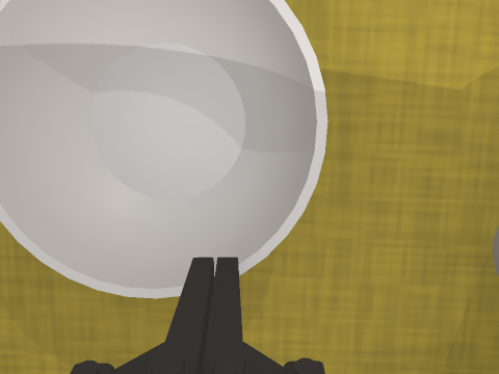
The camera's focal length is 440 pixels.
[INFO] the bowl located at (x=143, y=133) depth estimate: 153 mm
[INFO] forward gripper travel left to the spot at pixel (x=40, y=24): 35 mm
[INFO] hand-frame displacement to the spot at pixel (x=74, y=337): 58 mm to the left; 47 mm down; 29 mm forward
[INFO] range to the spot at pixel (x=298, y=161) from gripper tips: 41 mm
